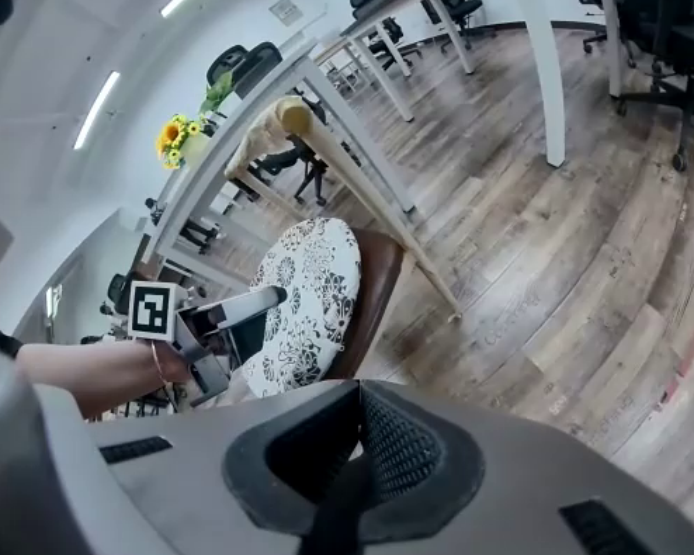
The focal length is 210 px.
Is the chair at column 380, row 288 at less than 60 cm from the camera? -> yes
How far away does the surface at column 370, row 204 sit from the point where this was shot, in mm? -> roughly 289 mm
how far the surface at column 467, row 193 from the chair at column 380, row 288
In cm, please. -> roughly 73.9 cm
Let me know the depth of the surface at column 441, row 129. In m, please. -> roughly 1.058 m
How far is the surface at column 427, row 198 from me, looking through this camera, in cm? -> roughly 92.1 cm
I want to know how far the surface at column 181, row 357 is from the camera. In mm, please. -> roughly 209 mm
